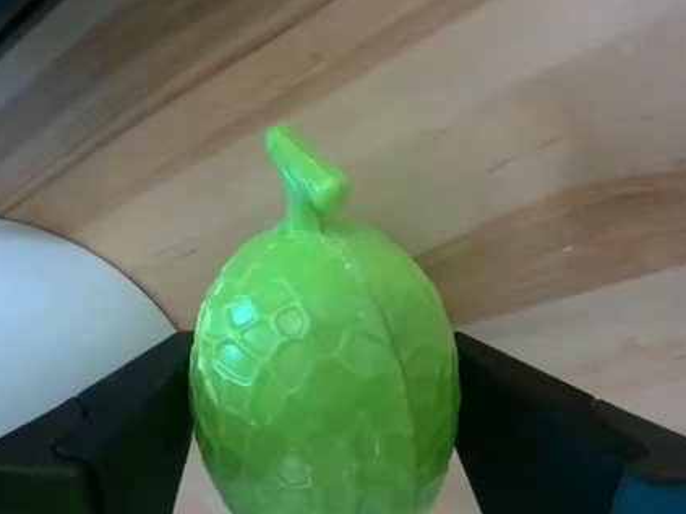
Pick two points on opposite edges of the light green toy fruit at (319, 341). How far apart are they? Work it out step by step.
Physical size: about 4.2 cm
Edge pixels: (195, 341), (451, 341)
Size in the image = 451 - 195 = 256 px
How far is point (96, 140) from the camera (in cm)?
10.5
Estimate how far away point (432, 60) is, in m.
0.082
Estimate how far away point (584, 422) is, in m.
0.068
